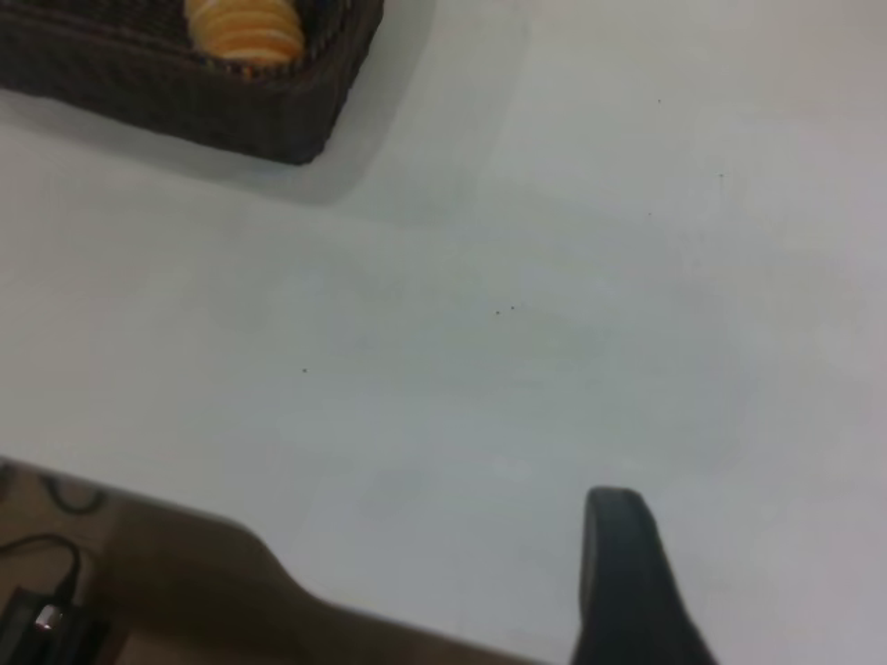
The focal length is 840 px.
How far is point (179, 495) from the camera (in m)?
0.429
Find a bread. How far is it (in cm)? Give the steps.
Position in the image: (247, 31)
Opposite edges: (190, 32), (302, 32)
Size in pixels = 302 - 190 = 112 px
Real size: about 6.4 cm
Depth = focal length * real size / size in pixels = 840 * 6.4 / 112 = 48.0 cm
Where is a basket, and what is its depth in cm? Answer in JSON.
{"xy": [118, 58], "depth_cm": 45.1}
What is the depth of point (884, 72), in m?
0.547
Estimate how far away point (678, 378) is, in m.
0.455
